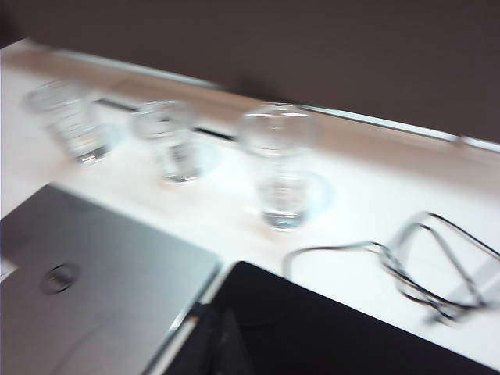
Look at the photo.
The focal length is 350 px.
Input: Distance, please: fingertips to the laptop at (99, 287).
a) 37.5 cm
b) 151.4 cm
c) 18.7 cm
d) 75.4 cm
Output: a) 37.5 cm
